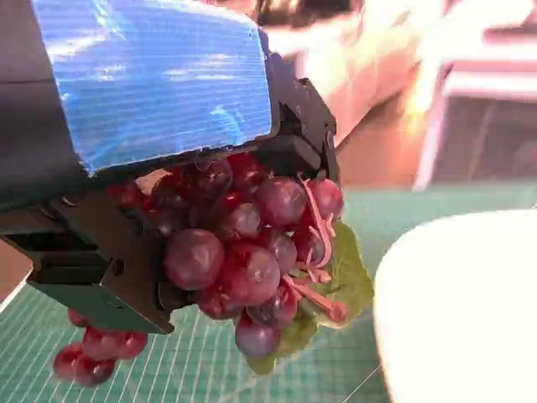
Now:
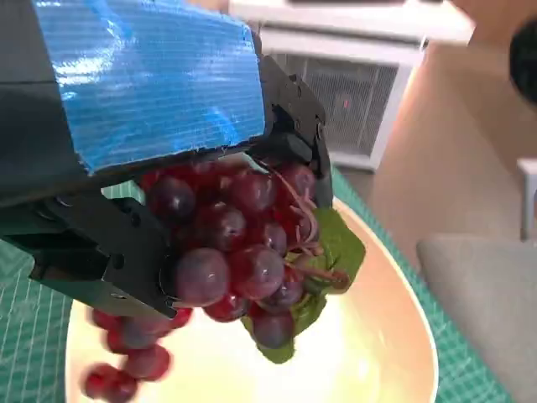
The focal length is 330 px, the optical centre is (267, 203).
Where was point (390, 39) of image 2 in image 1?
out of view
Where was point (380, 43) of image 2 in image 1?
out of view
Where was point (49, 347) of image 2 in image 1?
[316, 363]
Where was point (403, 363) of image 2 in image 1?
out of view
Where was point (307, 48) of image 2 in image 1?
[509, 82]
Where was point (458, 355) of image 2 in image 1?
out of view
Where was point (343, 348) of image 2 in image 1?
out of view
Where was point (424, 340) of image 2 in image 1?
out of view
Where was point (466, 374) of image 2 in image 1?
out of view
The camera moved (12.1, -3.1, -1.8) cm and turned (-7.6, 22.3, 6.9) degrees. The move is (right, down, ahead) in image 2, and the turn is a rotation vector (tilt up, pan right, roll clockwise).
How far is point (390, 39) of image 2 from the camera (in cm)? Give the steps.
Same point in image 1: out of view, so can't triangulate
Depth by eye ≈ 110.2 cm
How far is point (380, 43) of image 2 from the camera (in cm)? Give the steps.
Same point in image 1: out of view, so can't triangulate
Depth by eye ≈ 110.0 cm
